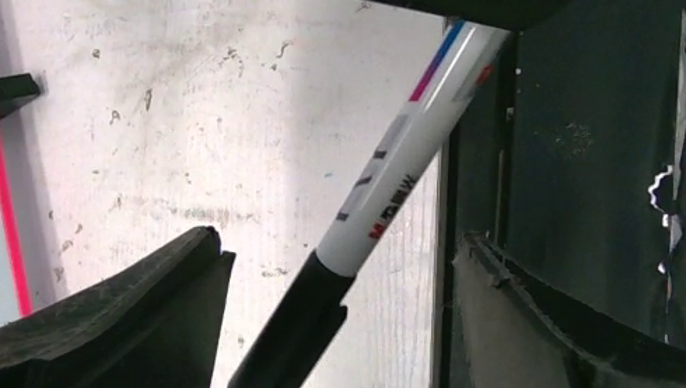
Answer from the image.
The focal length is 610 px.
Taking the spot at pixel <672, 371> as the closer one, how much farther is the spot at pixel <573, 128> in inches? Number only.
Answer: 6.8
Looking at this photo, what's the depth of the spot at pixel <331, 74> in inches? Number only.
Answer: 10.9
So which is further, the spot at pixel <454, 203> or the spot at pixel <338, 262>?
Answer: spot at pixel <454, 203>
